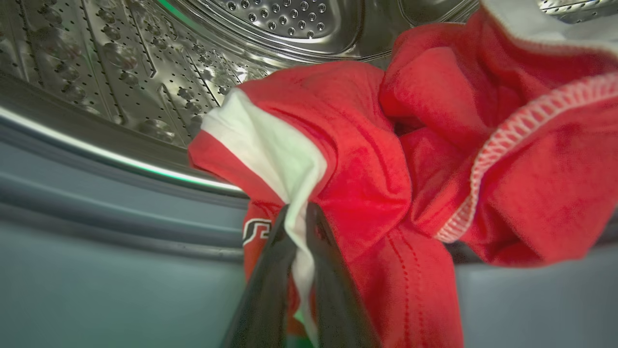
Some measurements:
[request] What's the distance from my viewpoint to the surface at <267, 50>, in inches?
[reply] 13.0 inches.
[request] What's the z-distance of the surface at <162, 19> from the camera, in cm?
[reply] It's 26.7 centimetres away.
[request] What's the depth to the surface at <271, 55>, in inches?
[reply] Maybe 13.1 inches.
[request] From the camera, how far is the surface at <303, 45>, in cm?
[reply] 33.4 centimetres.
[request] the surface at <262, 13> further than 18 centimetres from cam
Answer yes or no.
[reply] Yes.
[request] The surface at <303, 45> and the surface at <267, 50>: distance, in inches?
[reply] I'd say 2.1 inches.
